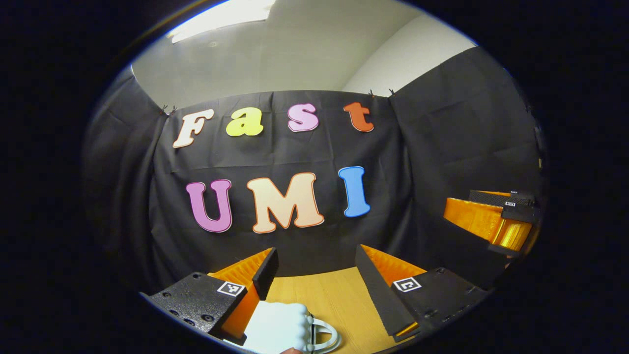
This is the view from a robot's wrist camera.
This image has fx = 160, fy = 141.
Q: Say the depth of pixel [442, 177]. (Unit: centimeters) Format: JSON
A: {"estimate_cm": 70.9}
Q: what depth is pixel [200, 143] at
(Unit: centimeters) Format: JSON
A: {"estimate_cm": 68.2}
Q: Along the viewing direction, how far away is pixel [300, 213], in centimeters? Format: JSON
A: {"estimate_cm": 71.0}
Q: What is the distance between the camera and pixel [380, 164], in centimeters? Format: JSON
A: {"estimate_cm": 85.8}
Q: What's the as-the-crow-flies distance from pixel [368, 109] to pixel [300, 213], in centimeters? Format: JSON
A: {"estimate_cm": 88.1}
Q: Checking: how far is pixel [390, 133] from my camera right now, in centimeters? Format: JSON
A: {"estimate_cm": 88.8}
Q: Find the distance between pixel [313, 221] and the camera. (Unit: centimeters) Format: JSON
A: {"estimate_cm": 71.4}
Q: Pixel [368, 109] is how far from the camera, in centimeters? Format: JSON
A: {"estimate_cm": 94.5}
